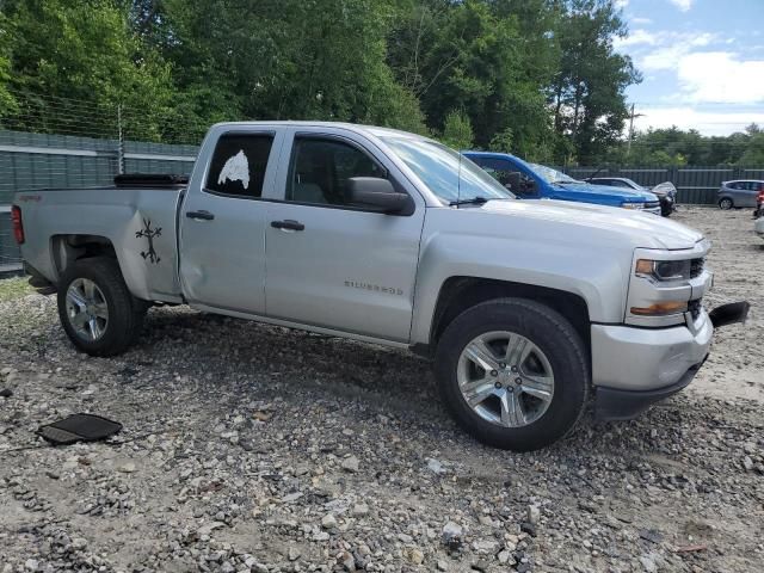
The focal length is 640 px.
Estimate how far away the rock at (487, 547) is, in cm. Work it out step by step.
Edges: (471, 545), (500, 546)
Real size ≈ 13.0 cm
Size in the image = √((500 − 471)² + (546 − 545)²) = 29 px
Distance = focal length × real size ÷ size in the image = 640 × 13.0 ÷ 29 = 286.9 cm
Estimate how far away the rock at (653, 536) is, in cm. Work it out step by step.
Edges: (640, 530), (662, 539)
Real size ≈ 11.6 cm
Size in the image = √((662 − 640)² + (539 − 530)²) = 24 px
Distance = focal length × real size ÷ size in the image = 640 × 11.6 ÷ 24 = 309.3 cm
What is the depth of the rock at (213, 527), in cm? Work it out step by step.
Edges: (198, 532), (223, 522)
Real size ≈ 12.5 cm
Size in the image = √((223 − 198)² + (532 − 522)²) = 27 px
Distance = focal length × real size ÷ size in the image = 640 × 12.5 ÷ 27 = 296.3 cm
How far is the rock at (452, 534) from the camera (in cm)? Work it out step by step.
Edges: (450, 521), (450, 545)
Real size ≈ 11.1 cm
Size in the image = 545 − 521 = 24 px
Distance = focal length × real size ÷ size in the image = 640 × 11.1 ÷ 24 = 296.0 cm
